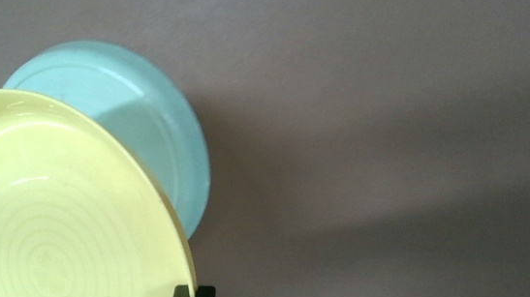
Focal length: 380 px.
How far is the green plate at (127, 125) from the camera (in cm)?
26.8
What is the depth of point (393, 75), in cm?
21.7
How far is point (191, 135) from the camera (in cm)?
24.9
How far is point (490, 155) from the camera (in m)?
0.215
